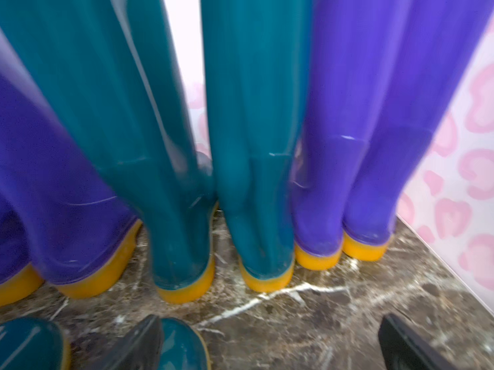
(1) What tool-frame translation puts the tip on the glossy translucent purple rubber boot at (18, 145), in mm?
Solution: Roughly 161 mm left, 54 mm up and 77 mm forward.
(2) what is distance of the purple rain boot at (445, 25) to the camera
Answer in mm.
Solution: Depth: 127 mm.
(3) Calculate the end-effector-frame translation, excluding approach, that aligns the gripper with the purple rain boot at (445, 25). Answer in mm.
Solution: About 100 mm right and 114 mm up.
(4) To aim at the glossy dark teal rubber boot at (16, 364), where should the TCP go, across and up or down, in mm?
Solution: It needs 167 mm left and 68 mm down.
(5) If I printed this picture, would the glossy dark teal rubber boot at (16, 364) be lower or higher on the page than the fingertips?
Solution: The glossy dark teal rubber boot at (16, 364) is lower in the picture.
